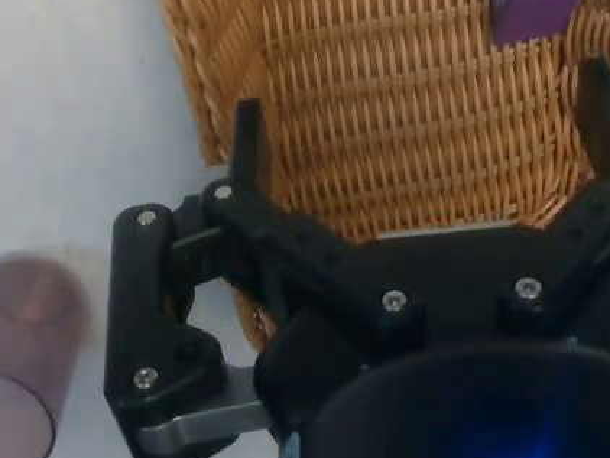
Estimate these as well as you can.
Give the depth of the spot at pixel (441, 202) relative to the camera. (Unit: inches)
16.9

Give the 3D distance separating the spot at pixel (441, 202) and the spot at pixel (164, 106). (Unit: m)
0.141

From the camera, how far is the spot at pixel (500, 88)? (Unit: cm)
39.9

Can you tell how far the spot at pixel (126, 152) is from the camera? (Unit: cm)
42.4

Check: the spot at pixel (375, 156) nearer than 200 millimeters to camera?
no

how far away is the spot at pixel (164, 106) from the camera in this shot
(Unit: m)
0.412

